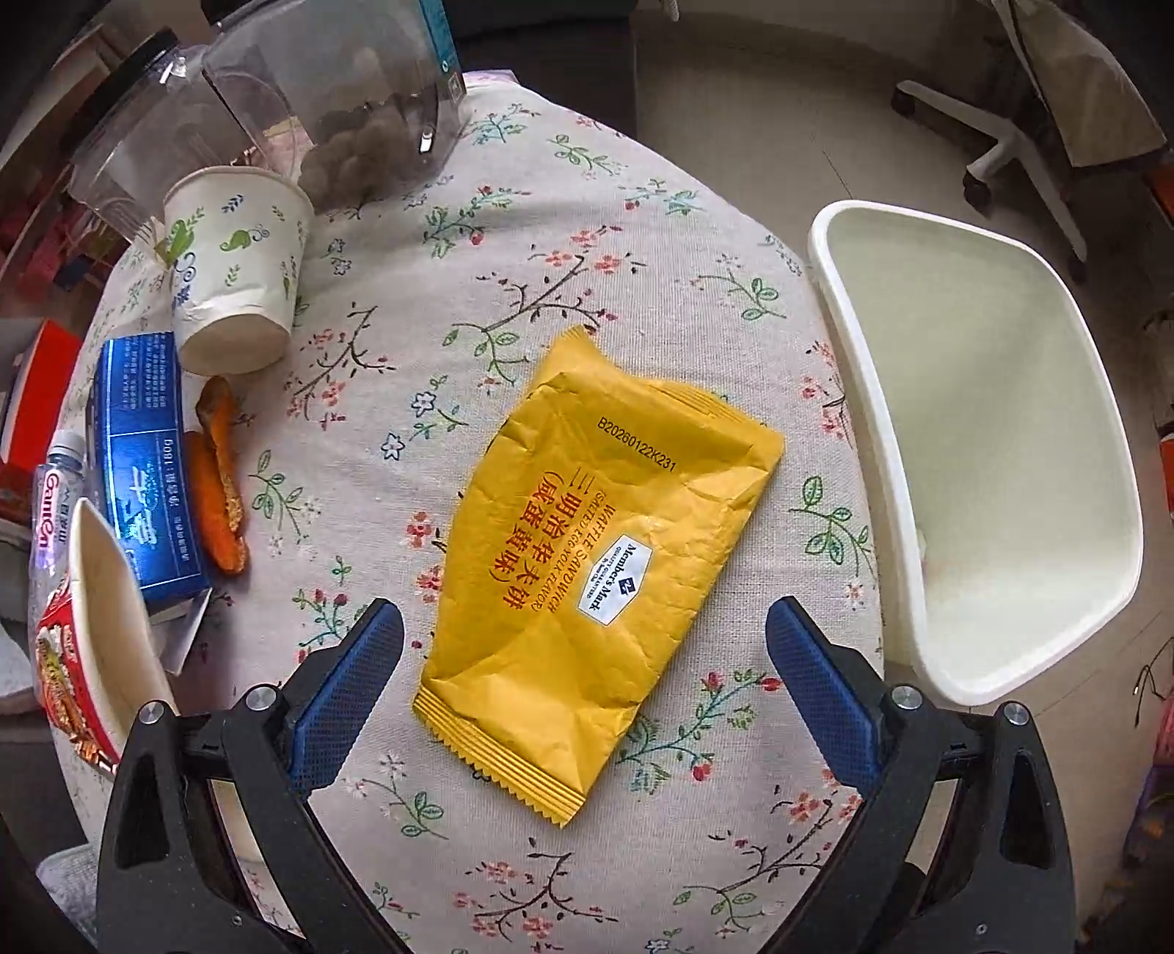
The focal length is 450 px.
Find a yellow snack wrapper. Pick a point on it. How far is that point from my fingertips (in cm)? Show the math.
Where the fingertips would meet: at (591, 604), depth ≈ 12.9 cm
Yellow snack wrapper: at (605, 508), depth ≈ 12.6 cm
Forward = object depth − fingertip depth = 12.6 − 12.9 = -0.3 cm
Right of the fingertips ≈ 0.4 cm
Down from the fingertips ≈ -2.9 cm
Total distance = √(forward² + right² + down²) = √((-0.3)² + 0.4² + (-2.9)²) = 2.9 cm
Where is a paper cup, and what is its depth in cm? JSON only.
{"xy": [238, 223], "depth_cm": 11.7}
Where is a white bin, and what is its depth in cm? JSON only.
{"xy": [943, 452], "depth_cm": 30.2}
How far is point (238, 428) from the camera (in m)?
0.154
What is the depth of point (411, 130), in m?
0.155
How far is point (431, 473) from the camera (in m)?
0.142
